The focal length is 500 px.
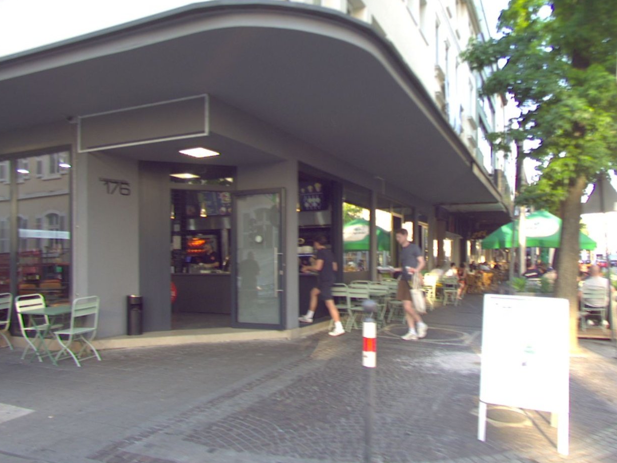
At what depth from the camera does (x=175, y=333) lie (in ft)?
27.1

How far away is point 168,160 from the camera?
329 inches

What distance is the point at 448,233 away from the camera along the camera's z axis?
865 inches

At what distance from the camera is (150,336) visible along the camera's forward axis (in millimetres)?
7997

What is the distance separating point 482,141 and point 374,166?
2.96 m

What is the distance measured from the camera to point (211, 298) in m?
11.3

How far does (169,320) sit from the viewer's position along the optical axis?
329 inches

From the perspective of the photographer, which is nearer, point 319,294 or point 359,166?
point 319,294

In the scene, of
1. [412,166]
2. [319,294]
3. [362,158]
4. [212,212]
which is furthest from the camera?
[212,212]

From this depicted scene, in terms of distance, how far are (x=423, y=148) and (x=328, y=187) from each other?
290cm

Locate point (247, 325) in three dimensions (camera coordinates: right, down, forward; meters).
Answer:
(-1.03, 1.57, 8.45)

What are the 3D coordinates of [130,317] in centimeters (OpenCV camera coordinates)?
(-280, 131, 783)

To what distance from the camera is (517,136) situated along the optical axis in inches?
342

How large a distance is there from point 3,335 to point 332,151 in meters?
6.44

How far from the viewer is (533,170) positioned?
5155 centimetres

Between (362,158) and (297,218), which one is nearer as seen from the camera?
(297,218)

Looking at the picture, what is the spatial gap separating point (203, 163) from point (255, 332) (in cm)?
293

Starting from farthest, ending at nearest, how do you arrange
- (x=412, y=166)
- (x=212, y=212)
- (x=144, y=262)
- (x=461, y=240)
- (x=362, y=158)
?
(x=461, y=240) > (x=212, y=212) > (x=412, y=166) > (x=362, y=158) > (x=144, y=262)

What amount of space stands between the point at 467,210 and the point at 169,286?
50.1ft

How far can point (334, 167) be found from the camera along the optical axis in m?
10.2

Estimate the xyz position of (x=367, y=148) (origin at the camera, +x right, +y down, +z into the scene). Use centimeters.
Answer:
(113, -155, 961)

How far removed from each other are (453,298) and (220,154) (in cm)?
1128
